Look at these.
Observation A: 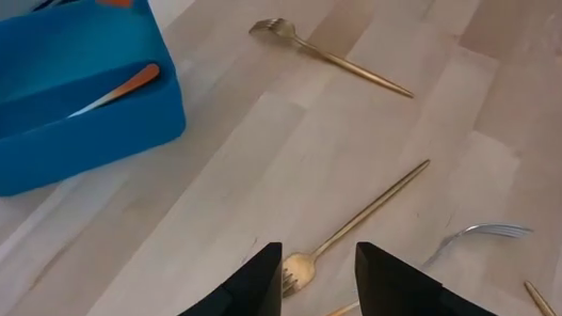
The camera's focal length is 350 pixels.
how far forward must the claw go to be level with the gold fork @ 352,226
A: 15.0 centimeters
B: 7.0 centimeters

A: 15.0 centimeters

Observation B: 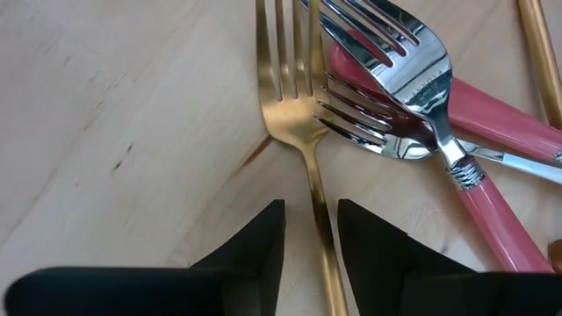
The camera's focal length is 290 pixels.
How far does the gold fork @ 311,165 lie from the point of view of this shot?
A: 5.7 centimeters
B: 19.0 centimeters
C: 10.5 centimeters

C: 10.5 centimeters

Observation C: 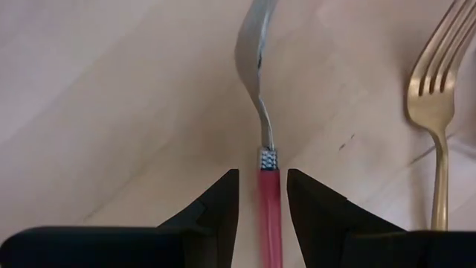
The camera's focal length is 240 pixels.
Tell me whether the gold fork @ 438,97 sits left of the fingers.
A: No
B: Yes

A: No

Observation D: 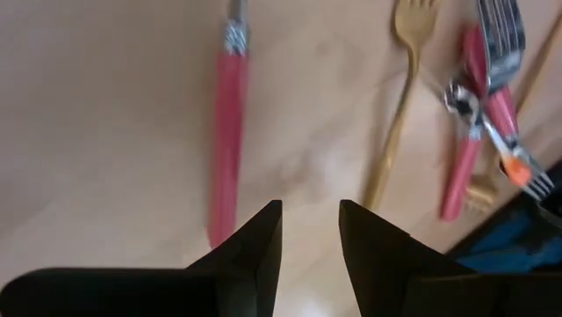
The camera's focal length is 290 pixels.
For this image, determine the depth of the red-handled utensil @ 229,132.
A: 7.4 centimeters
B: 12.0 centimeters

B: 12.0 centimeters

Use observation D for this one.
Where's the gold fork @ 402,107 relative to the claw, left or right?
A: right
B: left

A: right

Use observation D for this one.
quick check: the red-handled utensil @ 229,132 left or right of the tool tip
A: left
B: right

A: left

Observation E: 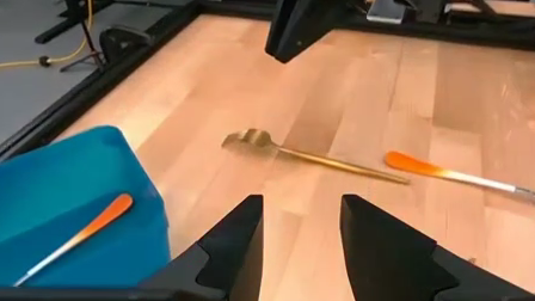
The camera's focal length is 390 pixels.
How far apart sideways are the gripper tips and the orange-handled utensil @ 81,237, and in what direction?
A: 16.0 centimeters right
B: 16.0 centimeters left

B: 16.0 centimeters left

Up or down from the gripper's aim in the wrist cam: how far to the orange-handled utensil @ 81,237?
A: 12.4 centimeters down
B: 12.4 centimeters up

A: 12.4 centimeters down

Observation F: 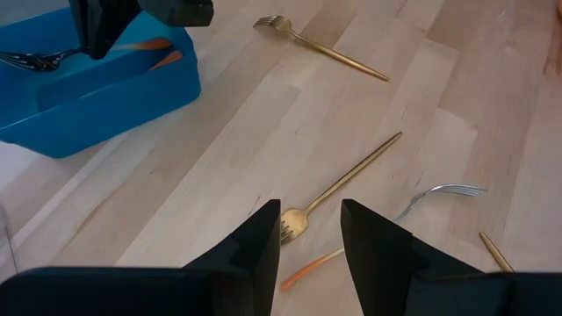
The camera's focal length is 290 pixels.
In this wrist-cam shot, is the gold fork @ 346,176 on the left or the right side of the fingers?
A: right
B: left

A: right

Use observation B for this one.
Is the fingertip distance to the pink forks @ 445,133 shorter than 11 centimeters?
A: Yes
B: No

A: Yes

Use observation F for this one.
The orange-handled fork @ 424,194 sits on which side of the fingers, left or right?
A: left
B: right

B: right

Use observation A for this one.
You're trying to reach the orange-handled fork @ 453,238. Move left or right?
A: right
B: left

A: right

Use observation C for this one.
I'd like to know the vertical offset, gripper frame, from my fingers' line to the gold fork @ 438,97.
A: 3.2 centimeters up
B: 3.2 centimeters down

A: 3.2 centimeters up

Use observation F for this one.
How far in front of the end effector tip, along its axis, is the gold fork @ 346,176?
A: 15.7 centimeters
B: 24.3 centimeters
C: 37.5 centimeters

A: 15.7 centimeters

